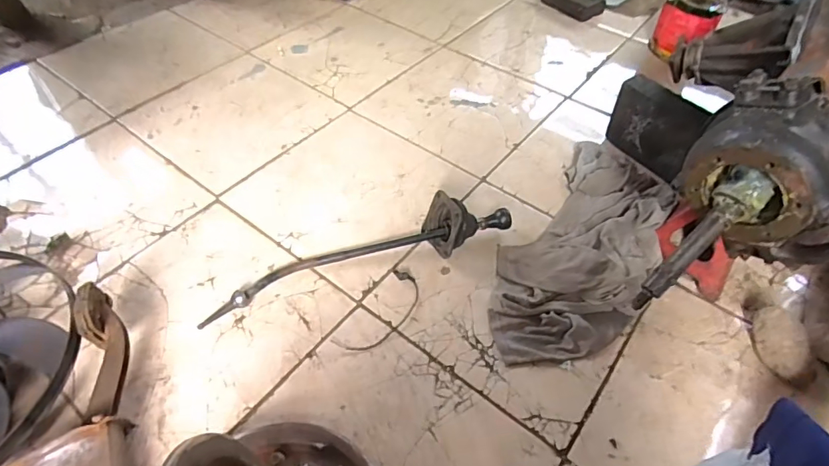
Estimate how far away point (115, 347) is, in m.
0.667
